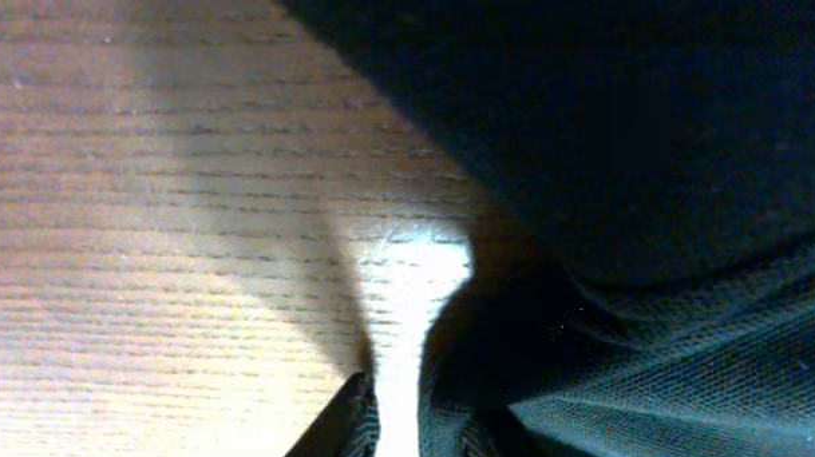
Q: the black cloth located at [637, 114] relative to the jaws, all three axes please
A: Right by 0.028 metres, up by 0.063 metres and back by 0.016 metres
